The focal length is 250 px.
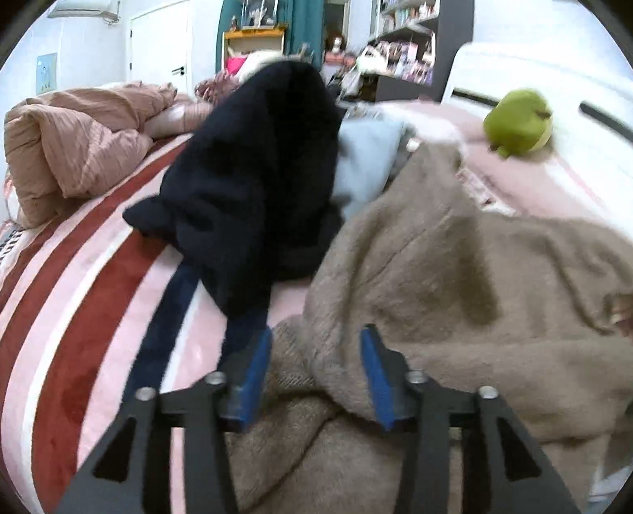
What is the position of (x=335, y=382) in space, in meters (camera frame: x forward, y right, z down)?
(0.106, 0.009, 0.058)

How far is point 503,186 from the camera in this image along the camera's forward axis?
0.438 metres

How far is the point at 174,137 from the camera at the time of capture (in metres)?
0.680

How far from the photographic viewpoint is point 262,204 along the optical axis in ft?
0.623

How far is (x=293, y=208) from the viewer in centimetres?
20.9

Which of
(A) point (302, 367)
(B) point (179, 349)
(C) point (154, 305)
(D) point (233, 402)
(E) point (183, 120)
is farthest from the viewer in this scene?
(E) point (183, 120)

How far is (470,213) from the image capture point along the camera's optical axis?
14.6cm

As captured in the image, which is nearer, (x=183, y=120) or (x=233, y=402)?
(x=233, y=402)

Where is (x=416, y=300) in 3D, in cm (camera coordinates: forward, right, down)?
(15.6, 6.7, 2.9)

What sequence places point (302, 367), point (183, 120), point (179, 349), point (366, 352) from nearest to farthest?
1. point (366, 352)
2. point (302, 367)
3. point (179, 349)
4. point (183, 120)

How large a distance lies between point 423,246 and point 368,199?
84 millimetres

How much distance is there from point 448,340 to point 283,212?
0.166 meters

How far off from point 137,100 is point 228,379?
0.744 metres

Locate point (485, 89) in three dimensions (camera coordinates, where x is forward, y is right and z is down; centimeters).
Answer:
(76.8, 79.3, -80.6)

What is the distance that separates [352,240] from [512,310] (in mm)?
186

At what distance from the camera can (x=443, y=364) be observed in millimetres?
113

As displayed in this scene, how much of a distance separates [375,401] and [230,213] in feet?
0.513

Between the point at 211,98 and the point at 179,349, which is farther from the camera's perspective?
the point at 211,98

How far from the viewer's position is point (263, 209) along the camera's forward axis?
19.1 cm

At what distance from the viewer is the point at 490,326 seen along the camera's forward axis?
172mm

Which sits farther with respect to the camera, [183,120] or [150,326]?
[183,120]

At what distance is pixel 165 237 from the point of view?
0.769ft

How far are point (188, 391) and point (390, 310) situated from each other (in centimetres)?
13.0
